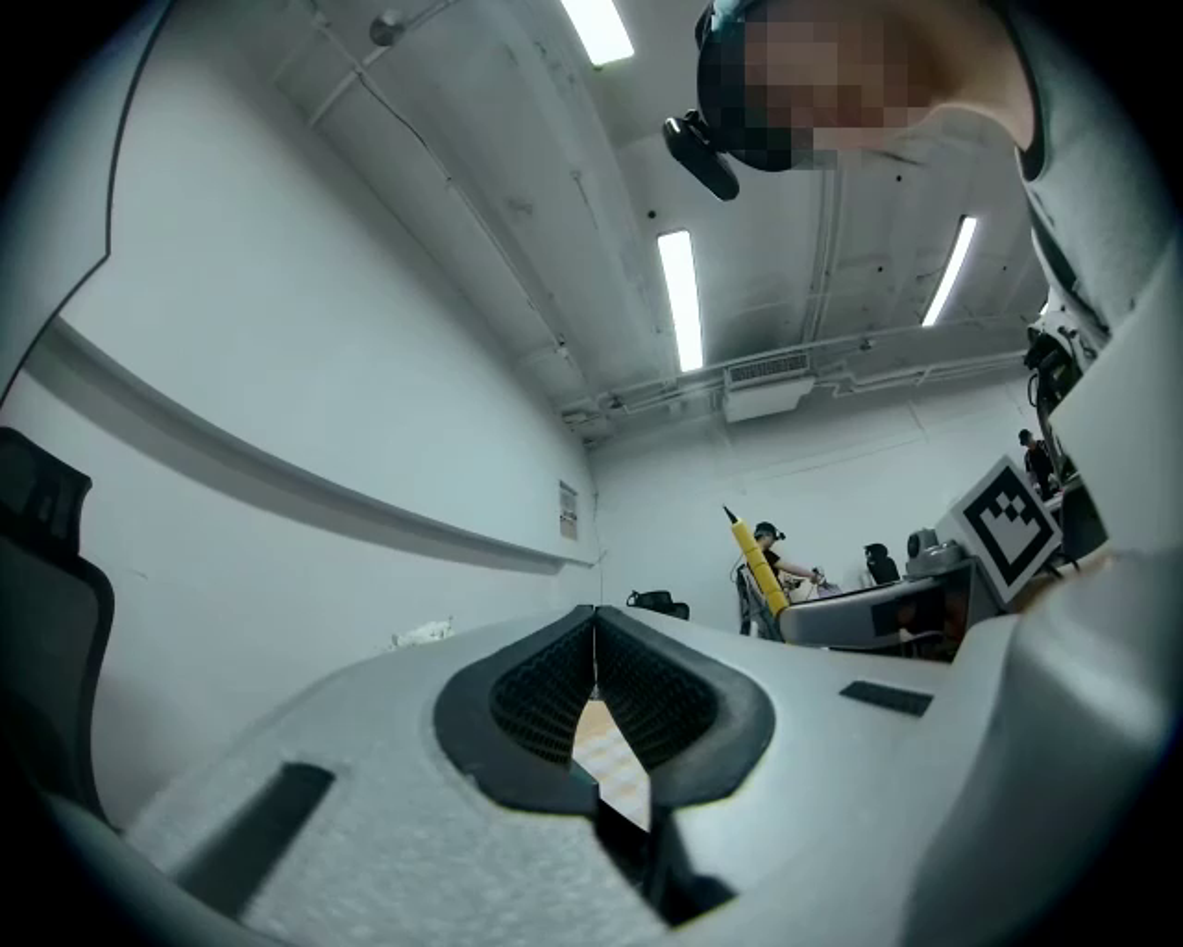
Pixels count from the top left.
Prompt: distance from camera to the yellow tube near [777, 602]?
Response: Close to 166 millimeters.

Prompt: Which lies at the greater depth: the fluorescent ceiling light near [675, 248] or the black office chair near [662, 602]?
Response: I think the black office chair.

